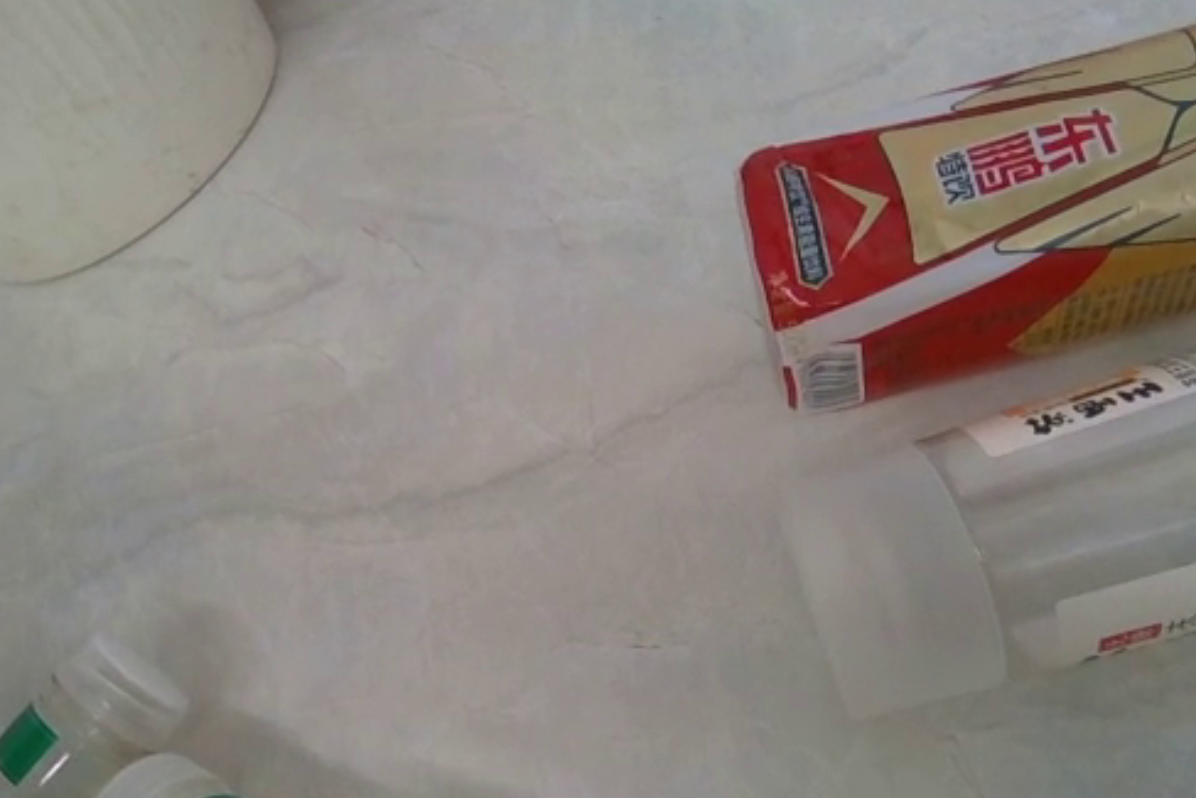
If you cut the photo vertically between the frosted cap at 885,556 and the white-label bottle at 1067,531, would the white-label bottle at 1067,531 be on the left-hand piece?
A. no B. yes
A
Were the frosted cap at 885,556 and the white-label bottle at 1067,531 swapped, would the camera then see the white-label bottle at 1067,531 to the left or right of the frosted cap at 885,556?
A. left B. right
A
